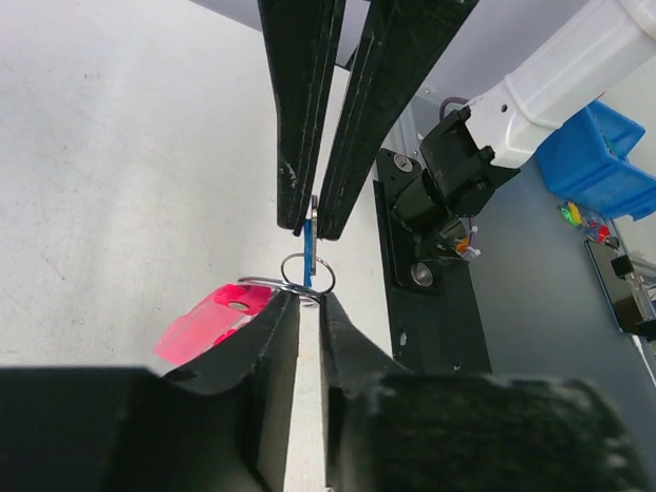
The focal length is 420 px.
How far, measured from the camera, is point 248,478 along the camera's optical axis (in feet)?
0.225

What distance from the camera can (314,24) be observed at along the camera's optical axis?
94 millimetres

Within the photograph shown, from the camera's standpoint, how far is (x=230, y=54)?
503mm

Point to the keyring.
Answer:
[306, 275]

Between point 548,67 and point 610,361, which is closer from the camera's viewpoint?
point 548,67

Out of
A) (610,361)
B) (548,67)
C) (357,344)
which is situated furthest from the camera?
(610,361)

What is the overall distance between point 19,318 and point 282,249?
21.2 centimetres

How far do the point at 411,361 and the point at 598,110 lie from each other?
0.642m

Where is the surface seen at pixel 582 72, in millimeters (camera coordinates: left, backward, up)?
(-181, -296, 124)

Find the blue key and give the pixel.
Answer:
[306,241]

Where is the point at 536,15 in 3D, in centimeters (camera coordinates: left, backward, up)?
(-29.9, -59.8, 33.2)

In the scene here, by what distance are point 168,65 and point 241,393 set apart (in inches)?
18.50

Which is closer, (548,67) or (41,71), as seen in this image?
(548,67)

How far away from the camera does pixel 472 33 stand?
0.624 meters

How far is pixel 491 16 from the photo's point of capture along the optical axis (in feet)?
1.972

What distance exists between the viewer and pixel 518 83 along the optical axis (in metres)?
0.332

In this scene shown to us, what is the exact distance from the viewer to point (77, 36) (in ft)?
1.325

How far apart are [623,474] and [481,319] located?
492 millimetres

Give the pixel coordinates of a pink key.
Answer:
(213,320)

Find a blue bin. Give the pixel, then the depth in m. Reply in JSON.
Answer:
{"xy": [604, 166], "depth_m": 0.653}

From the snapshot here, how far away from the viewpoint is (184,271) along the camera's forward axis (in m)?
0.341
